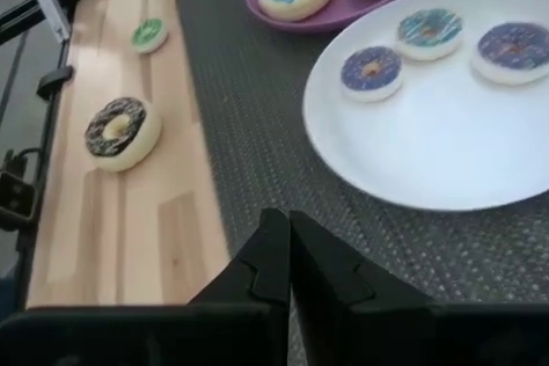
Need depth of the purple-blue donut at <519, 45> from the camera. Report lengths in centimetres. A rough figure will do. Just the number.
25

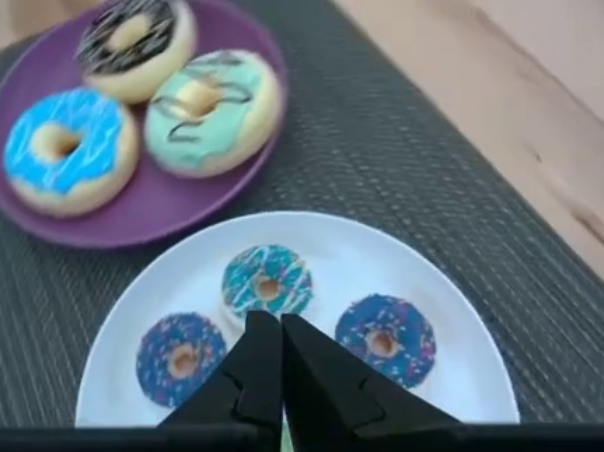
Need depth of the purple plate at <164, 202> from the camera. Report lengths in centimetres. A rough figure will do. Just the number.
27

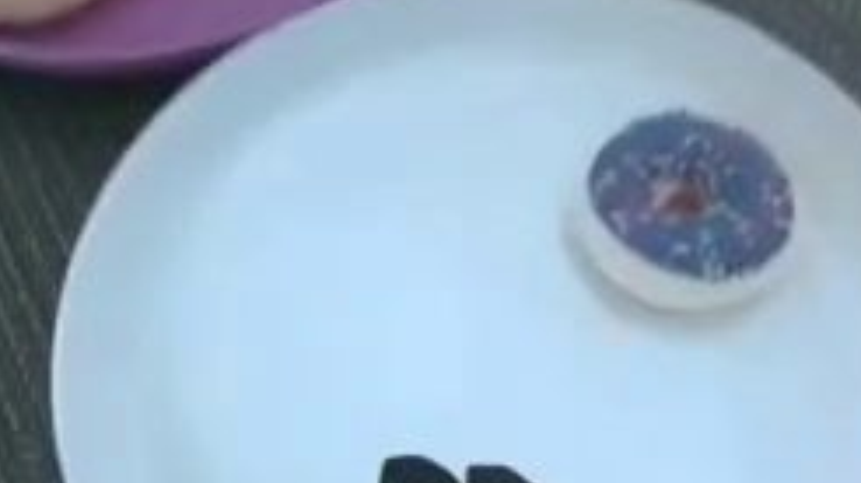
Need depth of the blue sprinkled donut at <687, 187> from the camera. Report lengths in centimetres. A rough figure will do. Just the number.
26

